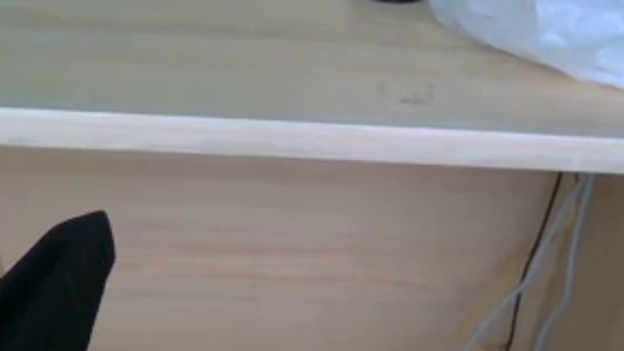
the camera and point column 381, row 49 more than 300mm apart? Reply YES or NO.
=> YES
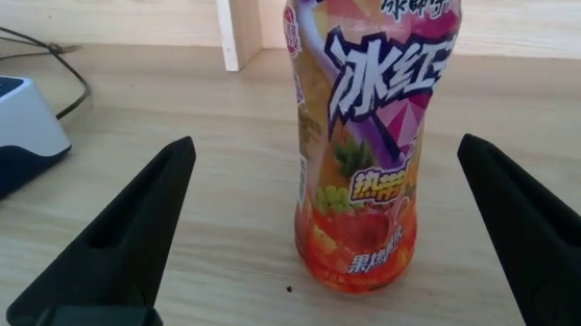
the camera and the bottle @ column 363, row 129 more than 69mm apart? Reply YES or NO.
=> YES
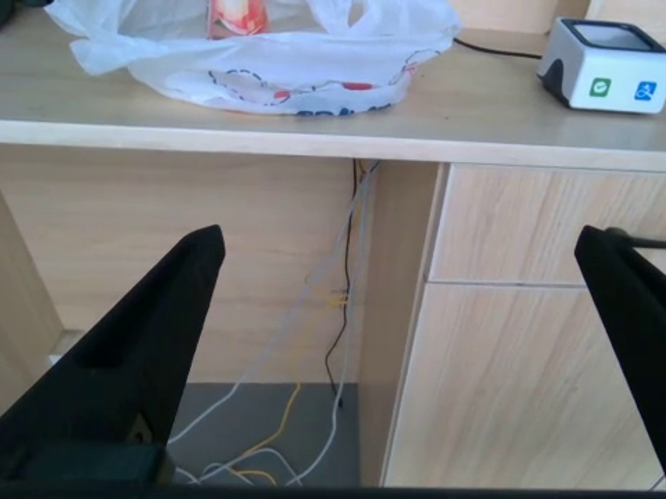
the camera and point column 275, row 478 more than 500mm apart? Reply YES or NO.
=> YES
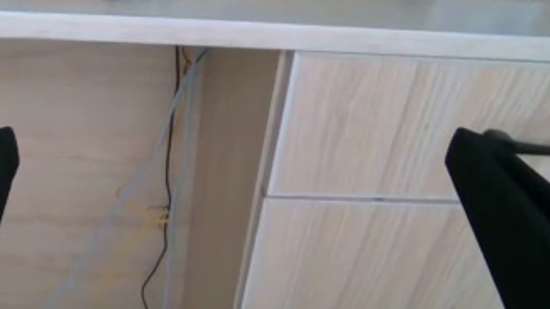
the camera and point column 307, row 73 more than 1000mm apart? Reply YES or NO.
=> NO
